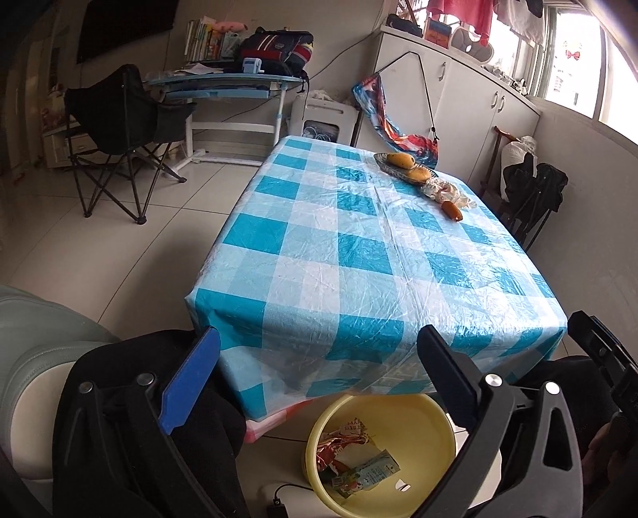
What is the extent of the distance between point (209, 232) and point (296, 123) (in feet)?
2.54

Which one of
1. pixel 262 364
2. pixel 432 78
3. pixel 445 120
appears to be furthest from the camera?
pixel 445 120

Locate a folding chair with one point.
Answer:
(116,131)

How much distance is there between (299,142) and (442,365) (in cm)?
52.4

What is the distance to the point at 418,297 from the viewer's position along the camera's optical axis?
0.21 meters

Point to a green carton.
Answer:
(367,474)

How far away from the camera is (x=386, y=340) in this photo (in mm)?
183

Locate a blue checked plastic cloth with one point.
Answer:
[351,255]

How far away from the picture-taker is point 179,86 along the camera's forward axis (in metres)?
0.88

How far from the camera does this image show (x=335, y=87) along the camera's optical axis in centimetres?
123.5

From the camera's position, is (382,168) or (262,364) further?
(382,168)

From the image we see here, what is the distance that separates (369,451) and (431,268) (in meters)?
0.40

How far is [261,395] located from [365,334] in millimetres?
139

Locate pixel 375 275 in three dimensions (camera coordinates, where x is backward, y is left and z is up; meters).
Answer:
(-0.225, -0.054, -0.016)

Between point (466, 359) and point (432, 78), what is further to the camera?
point (432, 78)

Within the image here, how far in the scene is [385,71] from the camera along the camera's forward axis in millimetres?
979

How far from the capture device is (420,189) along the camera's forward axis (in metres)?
0.44

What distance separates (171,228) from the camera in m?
0.87

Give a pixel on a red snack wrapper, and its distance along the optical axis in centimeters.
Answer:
(331, 450), 34.5 centimeters

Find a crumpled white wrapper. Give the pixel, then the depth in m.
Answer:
[447,189], 0.398 m

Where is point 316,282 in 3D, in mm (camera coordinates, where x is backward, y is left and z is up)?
(-205, 0, -20)

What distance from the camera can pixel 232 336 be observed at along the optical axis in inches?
7.33

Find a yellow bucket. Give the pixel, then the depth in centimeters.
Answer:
(423, 430), 31.5 centimeters
